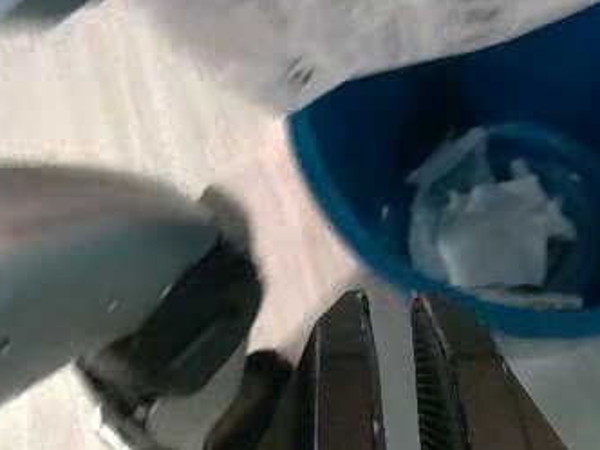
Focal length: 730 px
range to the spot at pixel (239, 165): 73.6 cm
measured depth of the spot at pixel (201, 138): 75.5 cm
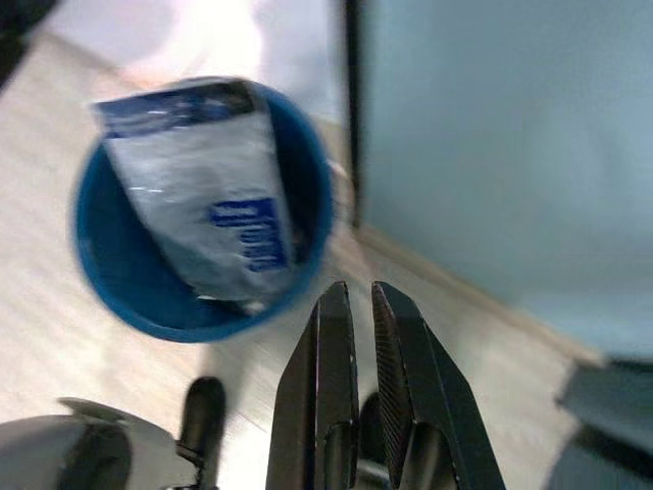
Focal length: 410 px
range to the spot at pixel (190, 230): 54.3 cm
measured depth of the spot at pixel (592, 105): 19.4 cm
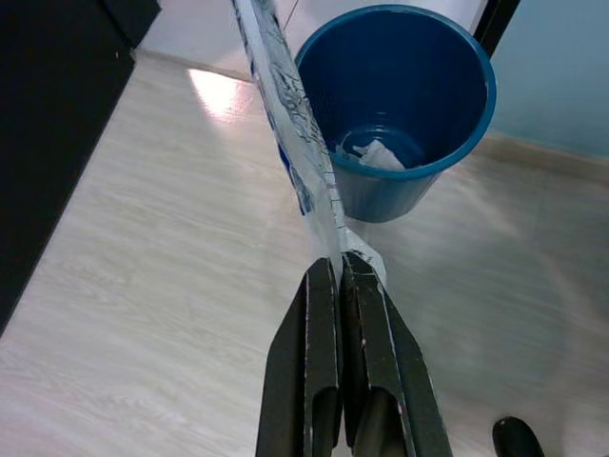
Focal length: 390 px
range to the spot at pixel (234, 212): 81.5 cm
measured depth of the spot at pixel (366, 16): 57.6 cm
